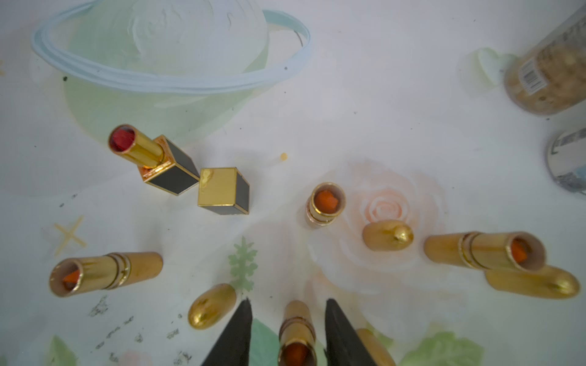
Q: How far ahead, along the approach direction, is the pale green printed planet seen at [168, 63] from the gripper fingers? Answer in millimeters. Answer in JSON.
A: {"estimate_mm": 157}
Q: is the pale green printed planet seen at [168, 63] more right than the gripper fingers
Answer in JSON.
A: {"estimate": false}
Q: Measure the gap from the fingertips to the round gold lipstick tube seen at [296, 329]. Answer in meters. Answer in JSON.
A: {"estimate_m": 0.013}
